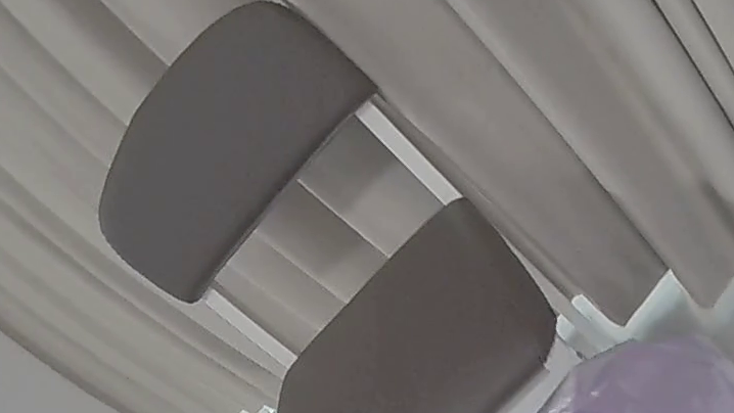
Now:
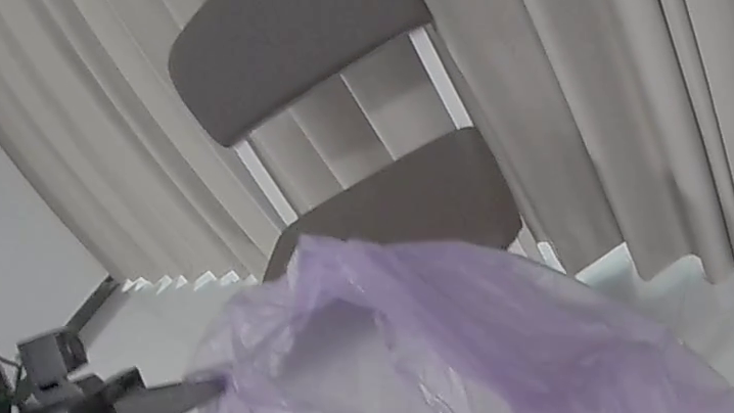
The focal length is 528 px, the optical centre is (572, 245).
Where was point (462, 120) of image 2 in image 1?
[447, 192]
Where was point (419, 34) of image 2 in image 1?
[368, 110]
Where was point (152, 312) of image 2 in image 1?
out of view
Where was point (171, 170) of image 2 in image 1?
[170, 322]
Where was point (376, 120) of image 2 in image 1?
[353, 218]
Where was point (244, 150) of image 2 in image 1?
[213, 298]
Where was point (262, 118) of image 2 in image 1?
[223, 256]
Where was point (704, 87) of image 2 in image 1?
[723, 72]
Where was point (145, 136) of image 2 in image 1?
[134, 295]
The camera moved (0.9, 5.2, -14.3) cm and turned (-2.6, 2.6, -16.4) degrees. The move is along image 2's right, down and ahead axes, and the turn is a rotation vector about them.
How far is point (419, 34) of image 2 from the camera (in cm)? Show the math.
In image 1: (368, 110)
Lens distortion: too large to triangulate
Estimated depth ≈ 76.5 cm
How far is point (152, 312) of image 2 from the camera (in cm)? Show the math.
In image 1: out of view, so can't triangulate
Estimated depth ≈ 201.6 cm
